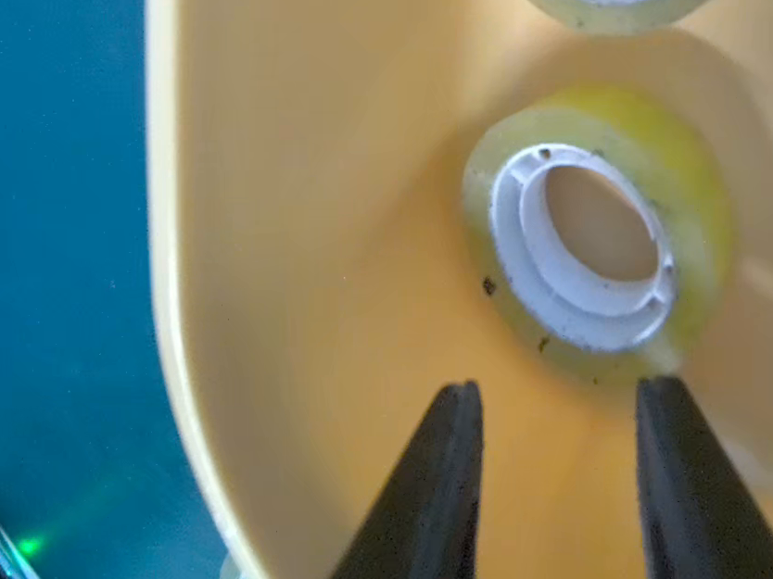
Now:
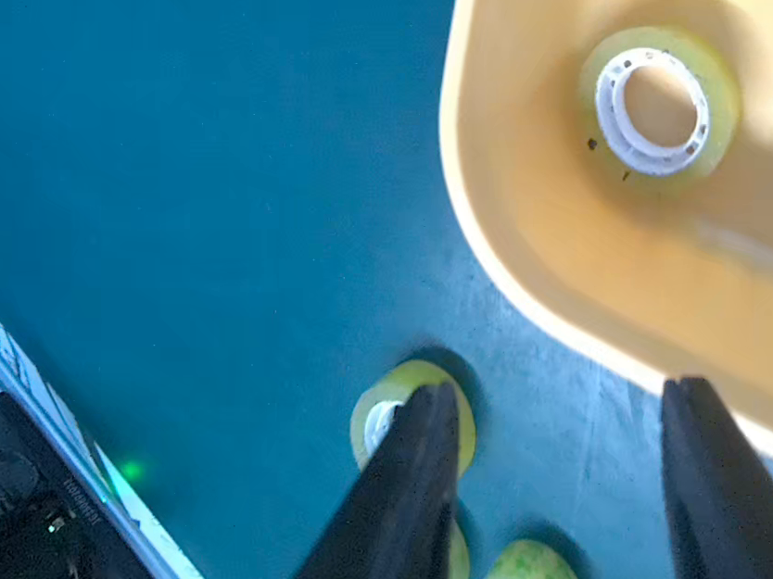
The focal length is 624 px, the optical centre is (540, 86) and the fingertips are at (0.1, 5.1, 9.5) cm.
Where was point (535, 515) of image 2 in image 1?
out of view
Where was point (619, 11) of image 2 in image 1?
[533, 64]
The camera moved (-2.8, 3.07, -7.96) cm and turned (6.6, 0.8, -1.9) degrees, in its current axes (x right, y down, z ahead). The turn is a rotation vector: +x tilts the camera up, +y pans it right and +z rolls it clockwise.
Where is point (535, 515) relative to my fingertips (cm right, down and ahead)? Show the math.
Same point in image 1: out of view, so can't triangulate
Estimated depth: about 23.7 cm
Right of the camera: about -0.2 cm
Down from the camera: about 15.2 cm
Offset = (right, down, depth) - fingertips = (-0.2, 15.2, 23.7) - (0.1, 5.1, 9.5) = (-0.3, 10.1, 14.2) cm
Between the fingers? no
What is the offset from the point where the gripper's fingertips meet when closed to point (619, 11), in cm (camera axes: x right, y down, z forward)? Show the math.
Same point in image 1: (533, 64)
Lens distortion: small
Corrected for the turn = (533, 64) rotated by (-6.6, -0.8, 1.9) degrees = (524, 136)
Shift in y = 136 - 11 = 125 px
Pixels from centre = 136 - 86 = 50 px
Depth = (focal length * move down - pixels from centre * move ahead) / shift = (624 * 3.07 - 50 * (-7.96)) / 125 = (1915.68 - (-398)) / 125 = 2313.68 / 125 = 18.5 cm
Right of the camera = (x - centre x) * depth / focal length = (619 - 540) * 18.5 / 624 = 2.3 cm
Down from the camera = (y - centre y) * depth / focal length = (11 - 86) * 18.5 / 624 = -2.2 cm
Offset = (right, down, depth) - fingertips = (2.3, -2.2, 18.5) - (0.1, 5.1, 9.5) = (2.2, -7.3, 9.0) cm
Between the fingers? no
